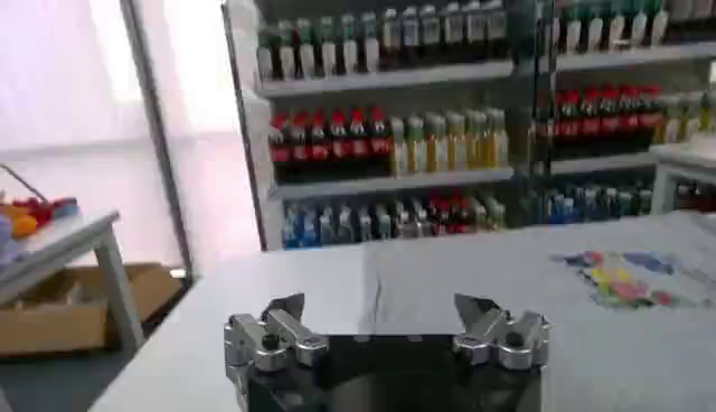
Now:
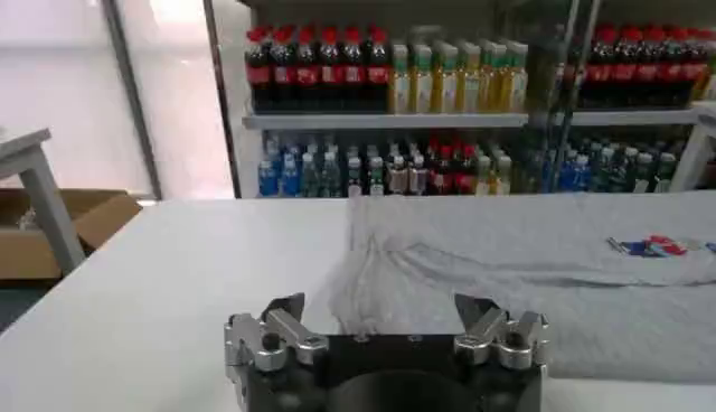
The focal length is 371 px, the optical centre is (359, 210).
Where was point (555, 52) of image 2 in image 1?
[526, 114]
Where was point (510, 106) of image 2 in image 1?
[496, 163]
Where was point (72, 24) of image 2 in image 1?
[120, 124]
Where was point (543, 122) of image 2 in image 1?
[526, 174]
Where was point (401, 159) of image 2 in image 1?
[406, 215]
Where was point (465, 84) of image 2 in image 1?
[455, 147]
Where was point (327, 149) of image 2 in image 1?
[341, 211]
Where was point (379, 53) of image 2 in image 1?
[380, 128]
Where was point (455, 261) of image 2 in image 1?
[442, 278]
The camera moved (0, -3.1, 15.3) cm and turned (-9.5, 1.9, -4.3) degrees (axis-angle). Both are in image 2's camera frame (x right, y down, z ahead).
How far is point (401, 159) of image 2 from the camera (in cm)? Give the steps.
In image 1: (406, 215)
Lens distortion: small
With the camera's turn undone = (406, 215) rotated by (9.5, -1.9, 4.3) degrees = (396, 156)
Parallax in x = 396 − 401 = -5 px, too small to triangulate
Depth by eye ≈ 121.8 cm
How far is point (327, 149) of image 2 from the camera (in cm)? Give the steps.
In image 1: (341, 211)
Lens distortion: small
With the camera's turn undone = (341, 211) rotated by (9.5, -1.9, 4.3) degrees = (331, 147)
Parallax in x = 331 − 327 = 4 px, too small to triangulate
Depth by eye ≈ 127.0 cm
